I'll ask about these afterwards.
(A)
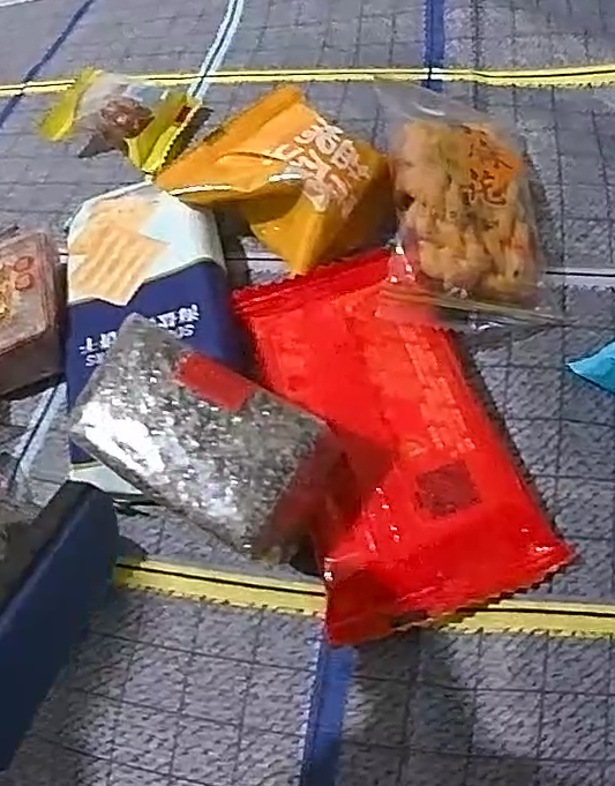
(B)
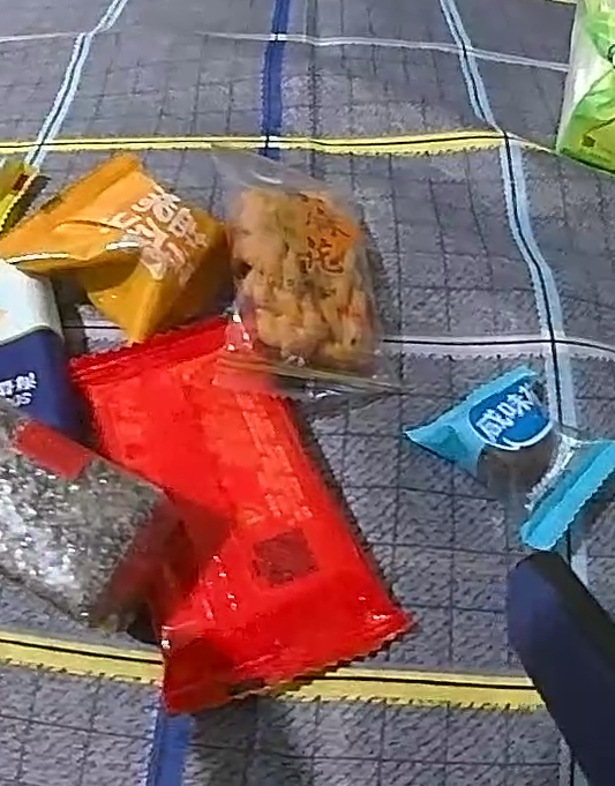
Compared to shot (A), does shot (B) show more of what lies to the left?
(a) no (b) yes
a
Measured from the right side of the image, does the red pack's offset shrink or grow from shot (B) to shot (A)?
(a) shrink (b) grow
a
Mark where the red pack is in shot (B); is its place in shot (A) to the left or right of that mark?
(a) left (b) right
b
